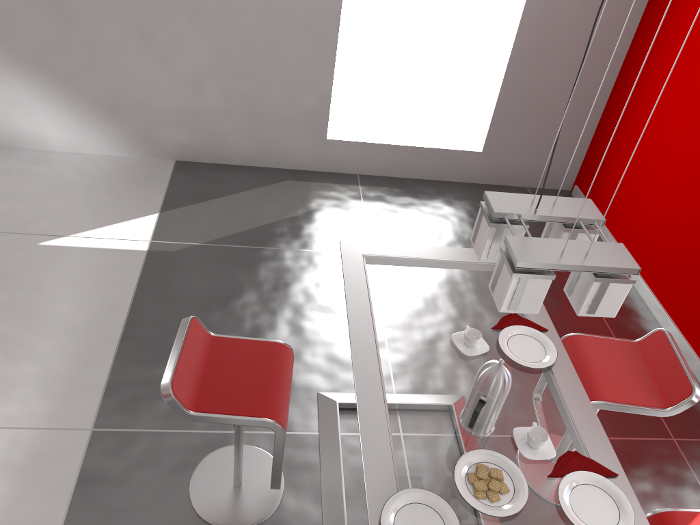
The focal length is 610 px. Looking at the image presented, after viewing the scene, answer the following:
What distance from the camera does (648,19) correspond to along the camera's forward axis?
437 cm

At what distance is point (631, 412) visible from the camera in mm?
2421

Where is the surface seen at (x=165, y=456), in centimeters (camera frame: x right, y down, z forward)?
(-85, 89, 279)

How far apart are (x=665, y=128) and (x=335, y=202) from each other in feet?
7.76

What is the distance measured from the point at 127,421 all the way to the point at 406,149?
3084 mm

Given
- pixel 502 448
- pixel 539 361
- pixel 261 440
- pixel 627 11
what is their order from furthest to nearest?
pixel 627 11 → pixel 261 440 → pixel 539 361 → pixel 502 448

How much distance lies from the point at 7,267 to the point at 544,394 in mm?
3182

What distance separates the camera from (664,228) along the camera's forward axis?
160 inches

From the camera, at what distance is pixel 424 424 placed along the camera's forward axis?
188 cm

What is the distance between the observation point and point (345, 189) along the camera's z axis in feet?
16.0

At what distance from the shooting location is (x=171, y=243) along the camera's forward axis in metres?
4.04

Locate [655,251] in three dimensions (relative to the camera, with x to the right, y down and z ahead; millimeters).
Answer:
(2089, -72, 4139)

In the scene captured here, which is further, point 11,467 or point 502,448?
point 11,467

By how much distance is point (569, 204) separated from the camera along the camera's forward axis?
1587mm

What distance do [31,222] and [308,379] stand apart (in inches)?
87.6

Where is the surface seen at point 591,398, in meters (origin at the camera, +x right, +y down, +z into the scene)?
(0.97, 0.54, 2.42)

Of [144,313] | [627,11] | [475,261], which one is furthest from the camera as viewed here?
[627,11]

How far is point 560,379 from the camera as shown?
210 centimetres

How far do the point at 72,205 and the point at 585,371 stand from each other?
348 cm

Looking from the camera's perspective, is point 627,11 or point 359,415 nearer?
point 359,415

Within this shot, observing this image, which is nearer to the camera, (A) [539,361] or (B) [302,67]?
(A) [539,361]

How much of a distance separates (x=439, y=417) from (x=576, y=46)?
12.0ft

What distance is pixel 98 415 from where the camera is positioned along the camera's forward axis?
2912 millimetres
